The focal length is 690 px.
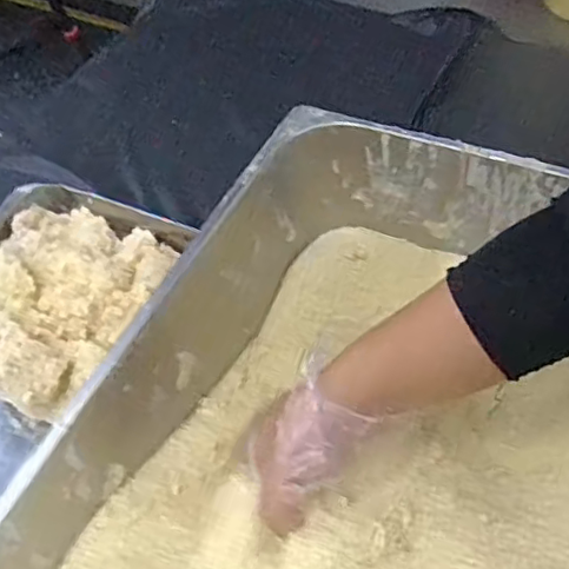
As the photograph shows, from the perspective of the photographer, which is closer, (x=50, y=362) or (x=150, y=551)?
(x=150, y=551)

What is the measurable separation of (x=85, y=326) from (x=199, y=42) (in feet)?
2.111

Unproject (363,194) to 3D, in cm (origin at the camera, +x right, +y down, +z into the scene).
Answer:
(7.0, -8.0, 59.6)

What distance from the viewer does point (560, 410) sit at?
0.485 m

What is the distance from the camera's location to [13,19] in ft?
6.382

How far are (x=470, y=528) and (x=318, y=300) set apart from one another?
231mm

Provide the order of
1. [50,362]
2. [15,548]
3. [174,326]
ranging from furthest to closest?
[50,362]
[174,326]
[15,548]

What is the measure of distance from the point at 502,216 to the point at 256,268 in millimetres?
201

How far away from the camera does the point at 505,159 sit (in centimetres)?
49.6

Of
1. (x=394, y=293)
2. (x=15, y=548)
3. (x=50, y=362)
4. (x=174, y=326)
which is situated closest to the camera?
(x=15, y=548)

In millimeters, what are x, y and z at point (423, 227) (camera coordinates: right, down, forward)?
(124, -52, 606)

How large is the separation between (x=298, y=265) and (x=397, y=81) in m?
0.384

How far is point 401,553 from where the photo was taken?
43.2 centimetres

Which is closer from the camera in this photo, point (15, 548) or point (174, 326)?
point (15, 548)

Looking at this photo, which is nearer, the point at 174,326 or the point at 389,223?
the point at 174,326

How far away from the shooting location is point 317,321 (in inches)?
23.66

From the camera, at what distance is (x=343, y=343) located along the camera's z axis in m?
0.591

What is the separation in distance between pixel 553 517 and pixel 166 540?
9.32 inches

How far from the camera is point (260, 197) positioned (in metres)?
0.536

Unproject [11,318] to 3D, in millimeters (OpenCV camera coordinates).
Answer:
(-218, 24, 579)

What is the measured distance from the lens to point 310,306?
605mm

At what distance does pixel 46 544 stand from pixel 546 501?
0.301 meters

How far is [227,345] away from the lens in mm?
550
